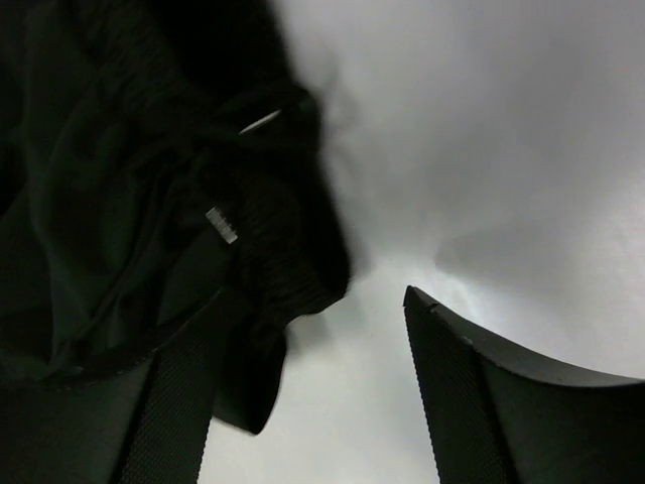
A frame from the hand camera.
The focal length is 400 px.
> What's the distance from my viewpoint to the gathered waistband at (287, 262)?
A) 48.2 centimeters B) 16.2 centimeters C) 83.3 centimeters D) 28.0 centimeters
B
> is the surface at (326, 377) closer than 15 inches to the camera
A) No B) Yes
B
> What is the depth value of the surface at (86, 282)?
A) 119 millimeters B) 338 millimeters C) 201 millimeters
C
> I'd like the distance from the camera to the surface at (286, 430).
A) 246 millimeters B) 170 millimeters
A
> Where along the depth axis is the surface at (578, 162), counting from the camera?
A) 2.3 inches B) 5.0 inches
B
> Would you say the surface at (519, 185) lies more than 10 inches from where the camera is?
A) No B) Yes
A
